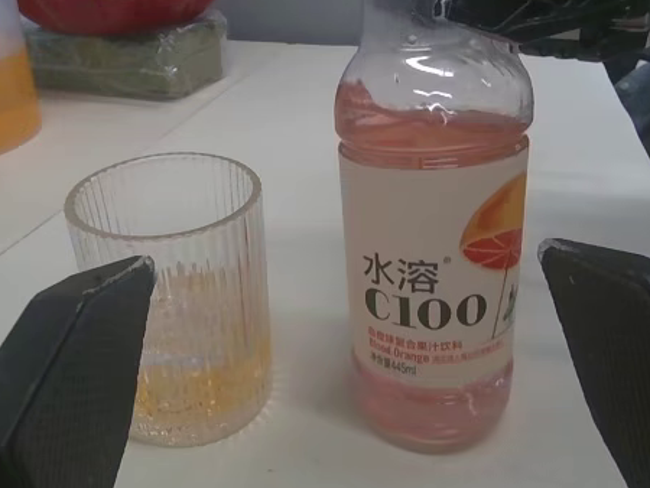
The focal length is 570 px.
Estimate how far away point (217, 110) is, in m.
0.563
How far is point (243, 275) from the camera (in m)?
0.196
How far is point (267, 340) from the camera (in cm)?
23.0
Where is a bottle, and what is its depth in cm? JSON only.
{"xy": [435, 96], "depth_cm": 16.7}
